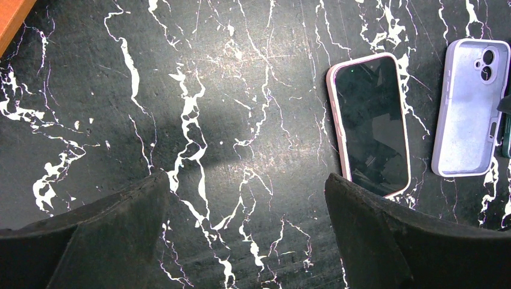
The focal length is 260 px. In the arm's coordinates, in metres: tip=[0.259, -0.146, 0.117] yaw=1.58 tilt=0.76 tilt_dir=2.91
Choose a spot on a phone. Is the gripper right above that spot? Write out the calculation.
Phone: at (363, 79)
Where the gripper would land: (224, 151)
Offset right in the image ≈ 0.133 m
Offset up in the image ≈ 0.069 m
Image right, in the arm's axes = (cos(yaw), sin(yaw)) = (cos(1.58), sin(1.58)) = (-0.009, 1.000)
Image up, in the arm's axes = (-sin(yaw), cos(yaw)) = (-1.000, -0.009)
Move = offset right · image right + offset up · image up = 0.133 · (-0.009, 1.000) + 0.069 · (-1.000, -0.009) = (-0.070, 0.132) m
Target = tip + move = (0.259, -0.146) + (-0.070, 0.132) = (0.189, -0.014) m
Distance to move = √((-0.070)² + 0.132²) = 0.149 m
Lined up (within 0.02 m)? 0.149 ≥ 0.02, so no
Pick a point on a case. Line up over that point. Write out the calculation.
Case: at (469, 117)
Where the gripper would land: (224, 151)
Offset right in the image ≈ 0.286 m
Offset up in the image ≈ 0.032 m
Image right, in the arm's axes = (cos(yaw), sin(yaw)) = (cos(1.58), sin(1.58)) = (-0.009, 1.000)
Image up, in the arm's axes = (-sin(yaw), cos(yaw)) = (-1.000, -0.009)
Move = offset right · image right + offset up · image up = 0.286 · (-0.009, 1.000) + 0.032 · (-1.000, -0.009) = (-0.035, 0.286) m
Target = tip + move = (0.259, -0.146) + (-0.035, 0.286) = (0.224, 0.140) m
Distance to move = √((-0.035)² + 0.286²) = 0.288 m
Lined up before moving (within 0.02 m)? 0.288 ≥ 0.02, so no
